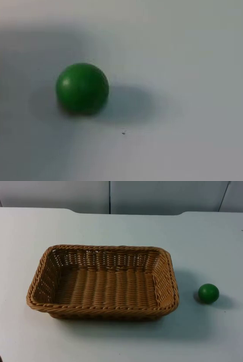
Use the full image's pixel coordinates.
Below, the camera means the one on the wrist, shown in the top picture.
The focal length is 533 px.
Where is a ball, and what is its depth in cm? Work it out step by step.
Position in the image: (82, 87)
Opposite edges: (55, 89), (109, 89)
Size in the image = 109 - 55 = 54 px
True size: about 4.4 cm
Depth = focal length * true size / size in the image = 533 * 4.4 / 54 = 43.4 cm
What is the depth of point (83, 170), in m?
0.433
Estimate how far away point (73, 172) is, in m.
0.432
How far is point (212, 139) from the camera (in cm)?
45.1
